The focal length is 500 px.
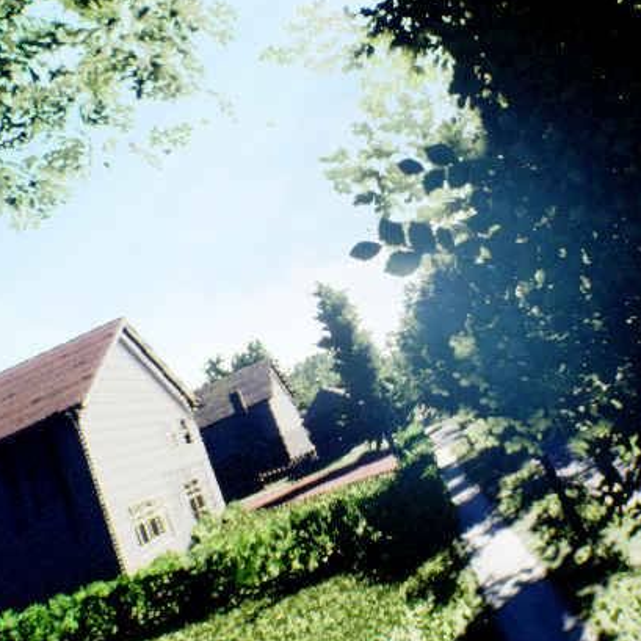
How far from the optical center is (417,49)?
291 cm

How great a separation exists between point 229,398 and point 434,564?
131 ft

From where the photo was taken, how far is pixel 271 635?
10846 mm

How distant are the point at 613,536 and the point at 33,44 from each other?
11987mm

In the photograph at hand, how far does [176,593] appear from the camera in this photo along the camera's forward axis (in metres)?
14.6

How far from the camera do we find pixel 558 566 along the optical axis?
27.9 feet

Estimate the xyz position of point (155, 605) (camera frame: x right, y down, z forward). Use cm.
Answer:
(-439, 777, 1474)

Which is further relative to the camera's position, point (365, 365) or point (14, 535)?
point (365, 365)

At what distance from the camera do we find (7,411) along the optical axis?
2217cm

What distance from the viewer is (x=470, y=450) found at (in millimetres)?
22855

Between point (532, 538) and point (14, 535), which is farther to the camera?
point (14, 535)

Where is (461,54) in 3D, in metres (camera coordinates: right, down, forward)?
(0.52, -0.97, 1.73)

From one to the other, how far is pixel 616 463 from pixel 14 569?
2052 centimetres

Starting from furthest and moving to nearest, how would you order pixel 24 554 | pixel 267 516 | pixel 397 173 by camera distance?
pixel 267 516 → pixel 24 554 → pixel 397 173

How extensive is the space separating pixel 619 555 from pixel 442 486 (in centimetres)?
546

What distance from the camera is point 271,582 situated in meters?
14.7

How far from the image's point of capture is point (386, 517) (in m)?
14.0

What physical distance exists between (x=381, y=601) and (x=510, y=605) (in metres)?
3.21

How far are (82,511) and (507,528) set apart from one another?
50.4 ft

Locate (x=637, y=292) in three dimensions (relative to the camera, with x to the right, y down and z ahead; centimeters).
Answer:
(155, -14, 229)

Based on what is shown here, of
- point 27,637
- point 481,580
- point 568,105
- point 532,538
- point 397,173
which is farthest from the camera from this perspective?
point 27,637

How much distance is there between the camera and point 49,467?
20047 mm

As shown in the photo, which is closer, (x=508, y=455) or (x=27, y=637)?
(x=27, y=637)
